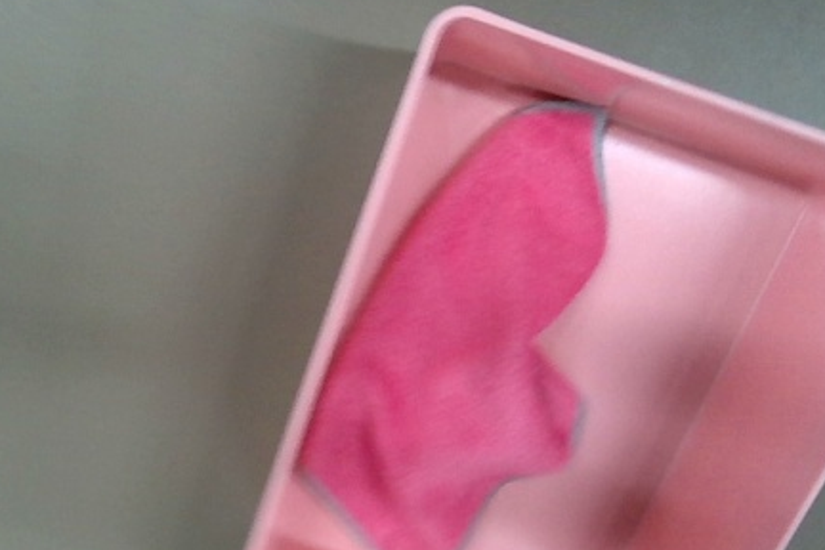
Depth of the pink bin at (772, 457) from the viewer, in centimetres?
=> Roughly 36.6 centimetres from the viewpoint.
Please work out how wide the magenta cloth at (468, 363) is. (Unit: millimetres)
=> 132 millimetres, roughly.
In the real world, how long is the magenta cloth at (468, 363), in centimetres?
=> That's around 27.2 centimetres.
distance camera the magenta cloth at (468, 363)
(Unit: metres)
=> Somewhere near 0.430 metres.
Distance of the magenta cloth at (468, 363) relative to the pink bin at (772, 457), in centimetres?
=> It comes to 16.0 centimetres.
